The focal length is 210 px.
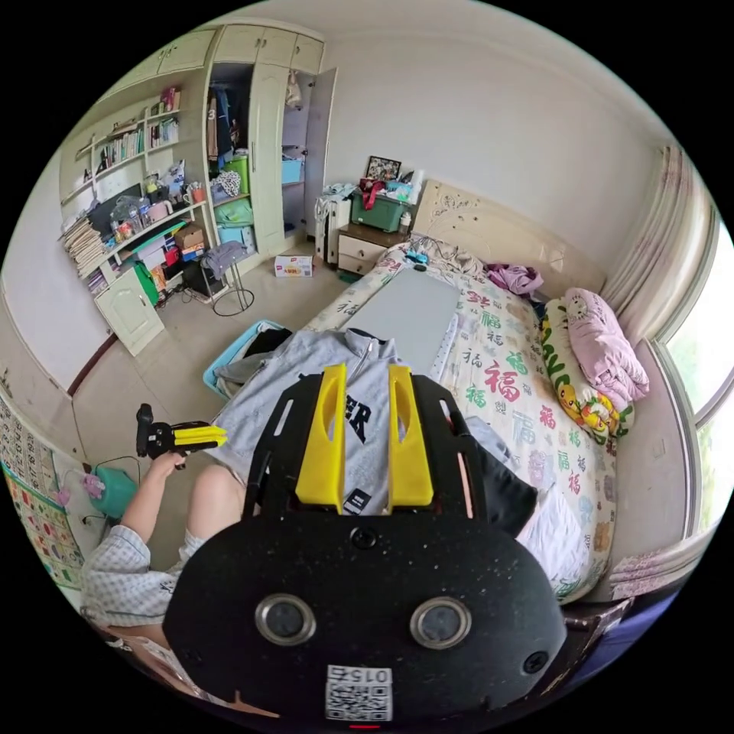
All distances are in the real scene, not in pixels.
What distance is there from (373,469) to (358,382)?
16.13 inches

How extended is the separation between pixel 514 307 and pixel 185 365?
328.4cm

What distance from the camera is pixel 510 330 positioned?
1557mm

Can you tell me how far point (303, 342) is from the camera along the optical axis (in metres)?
1.152

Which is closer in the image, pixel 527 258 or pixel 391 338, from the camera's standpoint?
pixel 391 338

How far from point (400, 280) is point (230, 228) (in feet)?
7.514

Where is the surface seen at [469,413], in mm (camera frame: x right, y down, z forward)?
(538, 220, 1040)

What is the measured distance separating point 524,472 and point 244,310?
2.800 metres

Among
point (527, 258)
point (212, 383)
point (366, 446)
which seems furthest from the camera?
point (527, 258)

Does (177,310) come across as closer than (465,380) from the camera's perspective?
No

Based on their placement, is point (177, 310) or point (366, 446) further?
point (177, 310)

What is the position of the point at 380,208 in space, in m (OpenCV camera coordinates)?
(0.157, -1.893, 2.098)

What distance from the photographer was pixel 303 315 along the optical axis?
219.0 centimetres

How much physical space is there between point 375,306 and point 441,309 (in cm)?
52.5

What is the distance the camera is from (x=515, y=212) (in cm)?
172.8

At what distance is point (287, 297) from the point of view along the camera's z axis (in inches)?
91.84

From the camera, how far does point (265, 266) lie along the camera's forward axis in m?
2.707

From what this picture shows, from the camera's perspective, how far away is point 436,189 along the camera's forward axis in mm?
1959

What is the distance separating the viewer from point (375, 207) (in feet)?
6.926

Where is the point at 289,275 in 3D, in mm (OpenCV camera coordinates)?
(-1019, -1250, 2570)

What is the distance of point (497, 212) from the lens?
183.0 cm

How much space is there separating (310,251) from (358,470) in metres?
3.352

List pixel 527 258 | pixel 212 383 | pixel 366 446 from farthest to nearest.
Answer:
pixel 527 258 > pixel 212 383 > pixel 366 446
